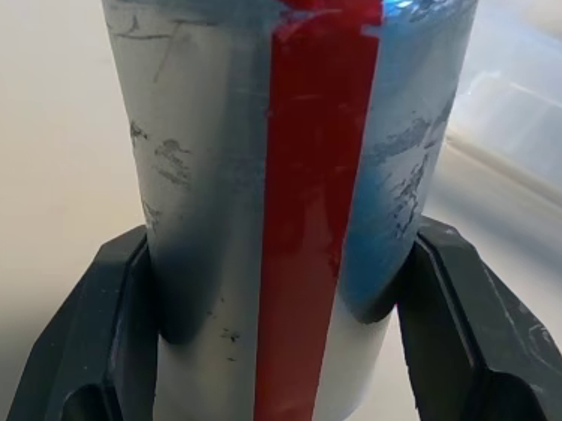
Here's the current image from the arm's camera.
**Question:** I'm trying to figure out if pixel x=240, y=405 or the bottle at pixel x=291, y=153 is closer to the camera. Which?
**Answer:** the bottle at pixel x=291, y=153

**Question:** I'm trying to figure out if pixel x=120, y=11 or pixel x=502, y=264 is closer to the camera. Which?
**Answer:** pixel x=120, y=11

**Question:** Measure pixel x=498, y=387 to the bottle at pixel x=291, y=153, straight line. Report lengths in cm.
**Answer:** about 4.1 cm

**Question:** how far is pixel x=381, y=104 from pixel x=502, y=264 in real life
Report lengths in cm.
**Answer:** about 14.9 cm

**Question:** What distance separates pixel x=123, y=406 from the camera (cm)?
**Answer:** about 7.9 cm

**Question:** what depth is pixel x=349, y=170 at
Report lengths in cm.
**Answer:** about 7.6 cm

